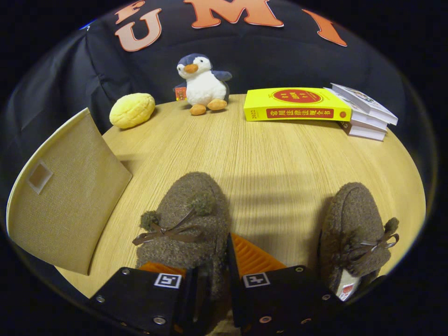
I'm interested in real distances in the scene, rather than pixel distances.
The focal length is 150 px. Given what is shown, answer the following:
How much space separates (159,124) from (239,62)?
0.424 meters

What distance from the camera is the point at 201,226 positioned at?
116 mm

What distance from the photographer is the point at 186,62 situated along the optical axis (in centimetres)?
31.7

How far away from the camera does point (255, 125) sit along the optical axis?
1.099ft

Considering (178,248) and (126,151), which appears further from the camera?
(126,151)

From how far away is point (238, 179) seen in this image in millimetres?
234

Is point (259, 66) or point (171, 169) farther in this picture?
point (259, 66)

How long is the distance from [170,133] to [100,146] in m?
0.202

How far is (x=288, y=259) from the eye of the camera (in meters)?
0.136

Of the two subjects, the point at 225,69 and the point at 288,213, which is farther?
the point at 225,69

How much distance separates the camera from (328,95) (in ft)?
0.991

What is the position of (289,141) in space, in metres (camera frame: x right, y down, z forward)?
(0.130, -0.060, 0.280)

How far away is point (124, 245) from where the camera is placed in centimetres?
16.6

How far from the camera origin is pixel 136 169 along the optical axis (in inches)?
11.30

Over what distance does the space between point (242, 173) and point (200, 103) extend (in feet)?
0.948

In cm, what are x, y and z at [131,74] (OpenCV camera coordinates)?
(-51.6, -63.4, 59.6)

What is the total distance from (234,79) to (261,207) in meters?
0.593
